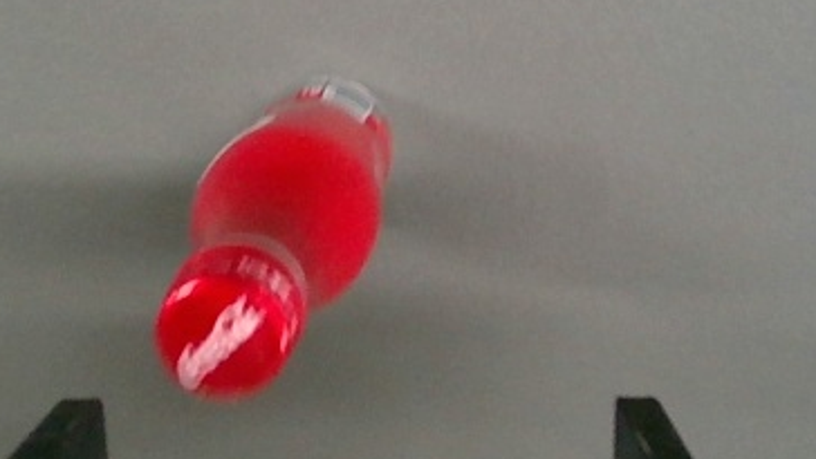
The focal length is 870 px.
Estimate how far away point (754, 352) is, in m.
0.35
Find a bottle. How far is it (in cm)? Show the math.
Position in the image: (312, 229)
Edge pixels: (201, 179), (342, 293)
Size in pixels = sqrt((342 - 201)**2 + (293 - 179)**2) = 181 px
Real size ~ 4.2 cm
Depth = focal length * real size / size in pixels = 870 * 4.2 / 181 = 20.2 cm
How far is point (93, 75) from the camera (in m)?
0.33
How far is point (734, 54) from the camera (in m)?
0.33
